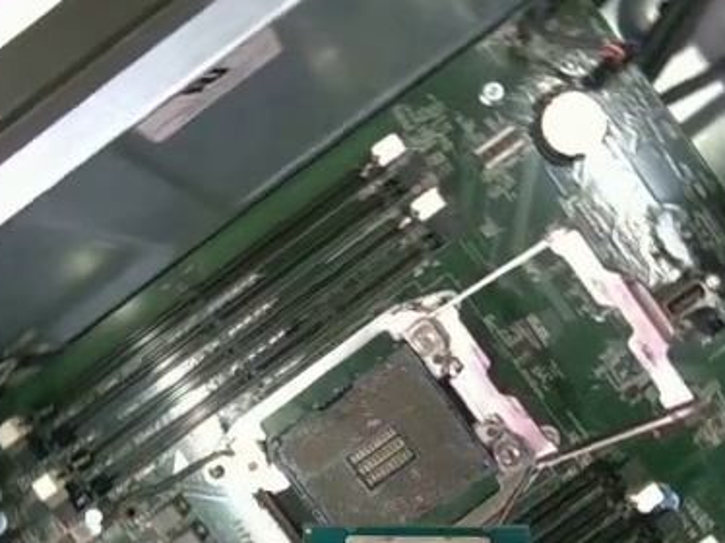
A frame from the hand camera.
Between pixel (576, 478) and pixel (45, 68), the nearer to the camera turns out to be pixel (45, 68).
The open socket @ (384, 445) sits 25.0 centimeters from the camera.
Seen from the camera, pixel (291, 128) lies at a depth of 21.3 centimeters.
